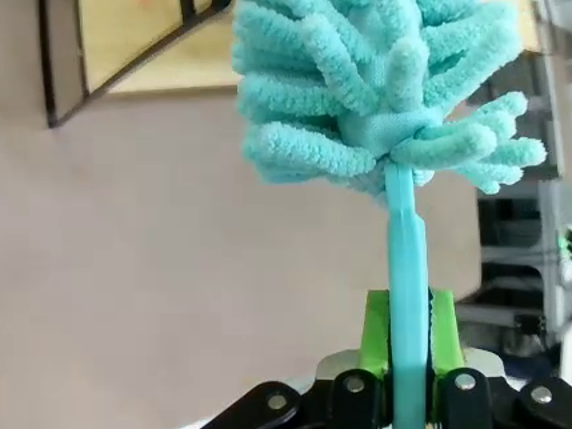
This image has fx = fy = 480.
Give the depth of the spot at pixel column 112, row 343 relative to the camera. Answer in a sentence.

The image puts the spot at pixel column 112, row 343 at a depth of 20.3 inches.

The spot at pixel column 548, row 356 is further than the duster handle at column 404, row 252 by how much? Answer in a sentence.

The spot at pixel column 548, row 356 sits deeper in the scene than the duster handle at column 404, row 252, by 78.0 inches.

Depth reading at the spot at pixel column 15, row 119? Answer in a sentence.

The spot at pixel column 15, row 119 lies at roughly 17.5 inches from the camera.

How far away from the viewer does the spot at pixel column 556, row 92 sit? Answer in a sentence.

The spot at pixel column 556, row 92 lies at roughly 62.7 inches from the camera.

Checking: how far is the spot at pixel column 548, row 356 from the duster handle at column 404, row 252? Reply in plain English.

Straight-line distance, the spot at pixel column 548, row 356 to the duster handle at column 404, row 252: 96.9 inches.

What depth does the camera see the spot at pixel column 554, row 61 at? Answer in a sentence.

The spot at pixel column 554, row 61 lies at roughly 62.5 inches from the camera.

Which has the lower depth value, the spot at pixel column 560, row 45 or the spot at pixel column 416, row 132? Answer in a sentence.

Comparing the spot at pixel column 560, row 45 and the spot at pixel column 416, row 132, the smaller distance from the camera belongs to the spot at pixel column 416, row 132.

